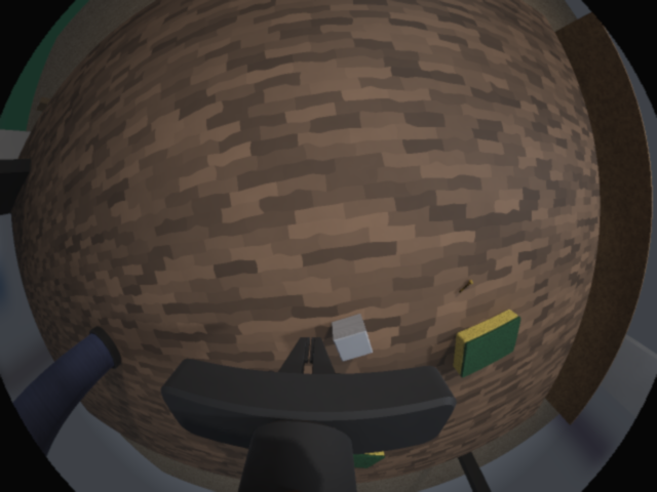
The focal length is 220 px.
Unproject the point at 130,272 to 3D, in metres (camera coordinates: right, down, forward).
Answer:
(-0.267, 0.035, 0.210)

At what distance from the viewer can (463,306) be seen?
225 millimetres

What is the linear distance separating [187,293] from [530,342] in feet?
1.790

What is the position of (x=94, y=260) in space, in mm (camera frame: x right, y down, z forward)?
(-372, 24, 206)

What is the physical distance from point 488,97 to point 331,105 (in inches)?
7.81

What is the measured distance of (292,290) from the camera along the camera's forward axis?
21.6cm

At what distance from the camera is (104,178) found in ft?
0.599

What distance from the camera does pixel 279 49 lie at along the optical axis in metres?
0.164

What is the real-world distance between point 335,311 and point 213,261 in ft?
0.455

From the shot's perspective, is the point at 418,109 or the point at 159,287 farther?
the point at 159,287

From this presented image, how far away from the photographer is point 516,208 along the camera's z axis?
20.2 cm

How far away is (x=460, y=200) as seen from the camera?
20.0 cm

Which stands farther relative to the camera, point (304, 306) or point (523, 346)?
point (523, 346)

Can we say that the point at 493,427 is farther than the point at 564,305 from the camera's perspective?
Yes

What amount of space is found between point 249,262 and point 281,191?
3.06 inches

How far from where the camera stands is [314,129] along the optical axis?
0.607ft

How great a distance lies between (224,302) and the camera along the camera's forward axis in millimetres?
218
